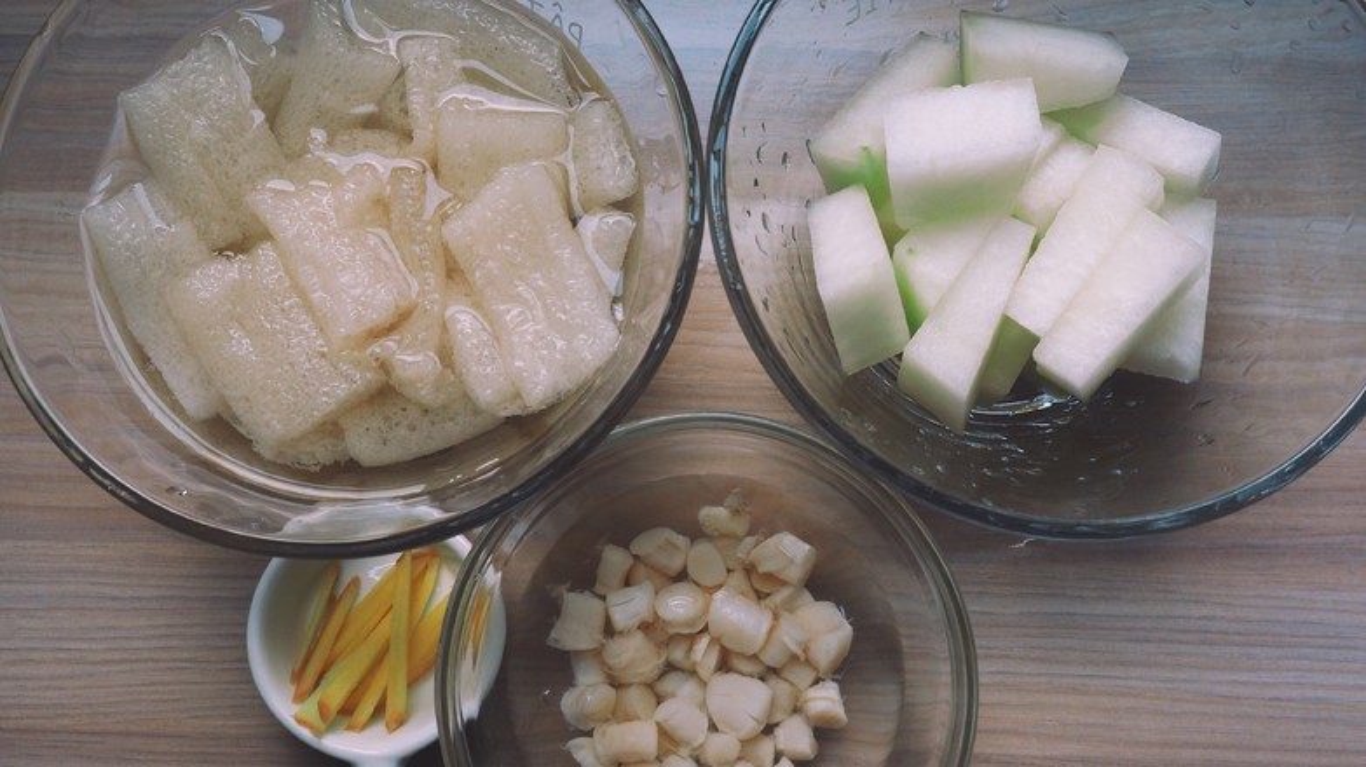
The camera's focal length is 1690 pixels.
Question: Estimate the stack of melon pieces seen at x=1012, y=220's real width, not how big it looks in the image. Report lengths in cm. No need to be exact.
Answer: 12

Question: From where this photo was taken, how far away is the stack of melon pieces seen at x=1012, y=220? Report lengths in cm. No need to be exact.
Answer: 48

